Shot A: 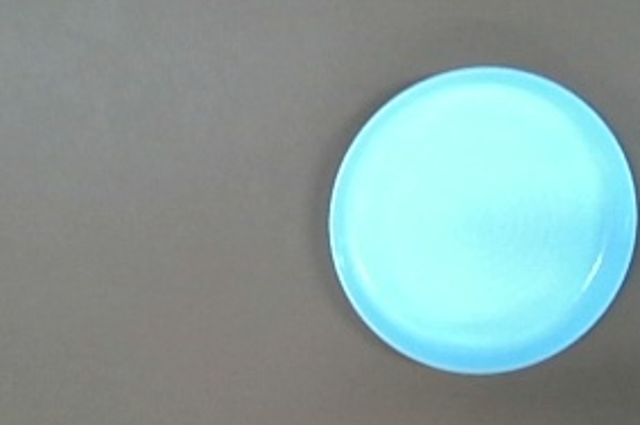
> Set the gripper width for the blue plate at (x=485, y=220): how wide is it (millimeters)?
187 mm
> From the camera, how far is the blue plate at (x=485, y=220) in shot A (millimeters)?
543 mm
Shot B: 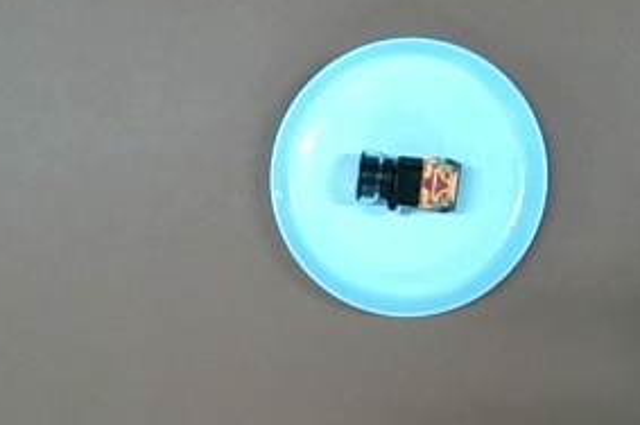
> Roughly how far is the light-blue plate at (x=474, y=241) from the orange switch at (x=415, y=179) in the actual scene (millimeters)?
65 mm
